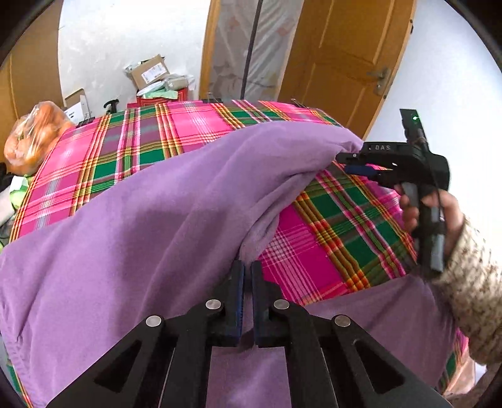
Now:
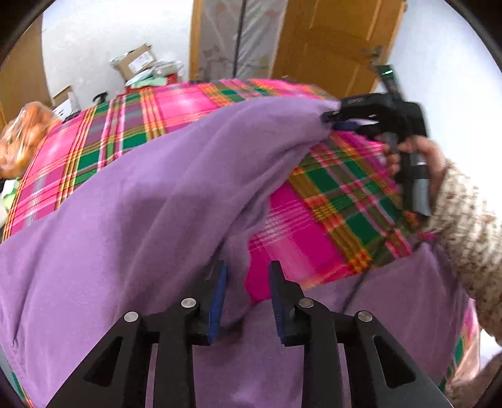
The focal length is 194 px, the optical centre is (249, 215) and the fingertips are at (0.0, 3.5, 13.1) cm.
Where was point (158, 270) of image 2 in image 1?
[174, 278]
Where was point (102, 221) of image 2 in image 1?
[120, 231]
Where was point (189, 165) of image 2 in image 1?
[206, 185]
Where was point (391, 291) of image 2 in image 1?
[384, 308]
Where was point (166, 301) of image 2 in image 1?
[182, 306]
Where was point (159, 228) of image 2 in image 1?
[179, 240]
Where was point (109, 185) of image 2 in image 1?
[127, 198]
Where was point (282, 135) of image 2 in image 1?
[291, 161]
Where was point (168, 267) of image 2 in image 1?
[184, 276]
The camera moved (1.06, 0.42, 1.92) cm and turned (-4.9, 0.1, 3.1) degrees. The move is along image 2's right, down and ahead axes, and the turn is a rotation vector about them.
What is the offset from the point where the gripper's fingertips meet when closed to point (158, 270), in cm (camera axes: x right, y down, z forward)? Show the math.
In image 1: (174, 278)
Lens distortion: too large to triangulate
Depth by eye ≈ 12.3 cm
Right of the camera ≈ -6.5 cm
Down from the camera ≈ 3.9 cm
Offset = (right, down, depth) − fingertips = (-6.5, 3.9, 12.3) − (0.0, 3.5, 13.1) = (-6.5, 0.4, -0.8) cm
Between the fingers? no
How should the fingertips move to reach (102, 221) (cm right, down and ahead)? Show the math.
In image 1: (120, 231)
Lens distortion: too large to triangulate
Depth by eye ≈ 13.9 cm
Right of the camera ≈ -13.5 cm
Down from the camera ≈ 0.5 cm
Offset = (right, down, depth) − fingertips = (-13.5, 0.5, 13.9) − (0.0, 3.5, 13.1) = (-13.5, -3.0, 0.8) cm
Between the fingers? no
